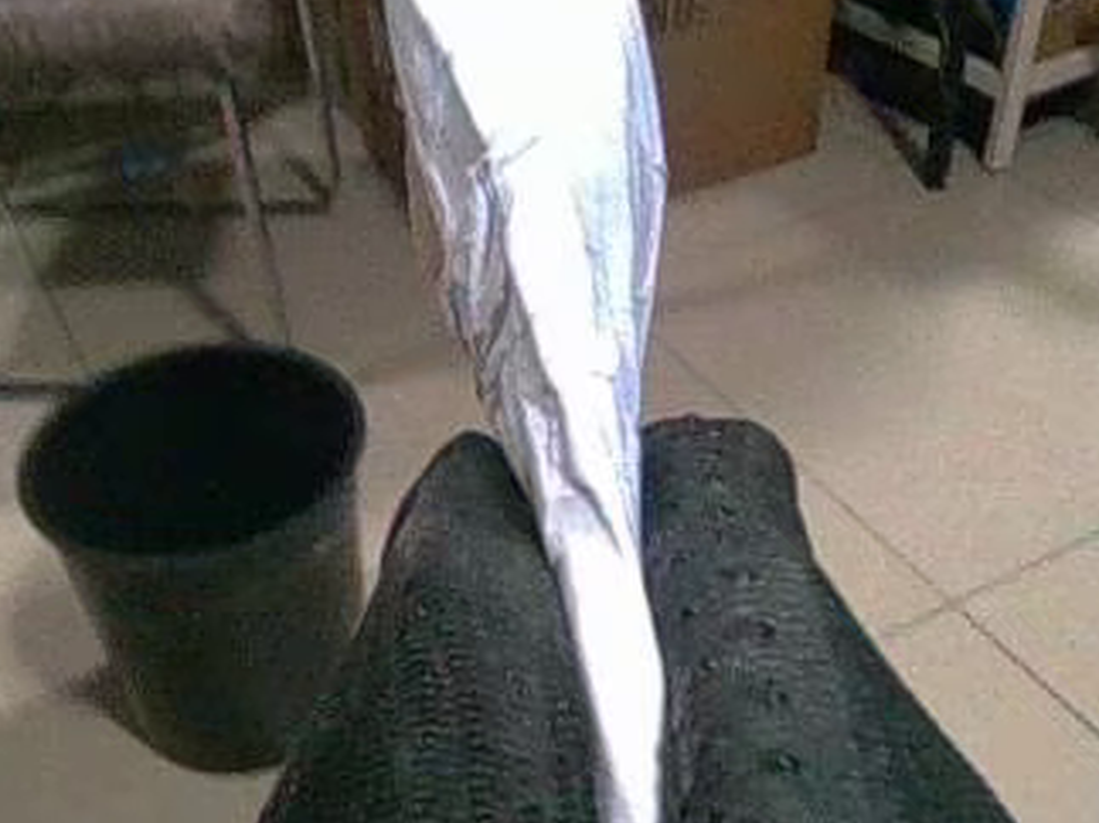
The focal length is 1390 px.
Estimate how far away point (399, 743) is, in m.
0.06
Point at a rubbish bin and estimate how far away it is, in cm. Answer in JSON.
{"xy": [256, 447], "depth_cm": 105.0}
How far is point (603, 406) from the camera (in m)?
0.08
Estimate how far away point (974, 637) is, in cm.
106.9
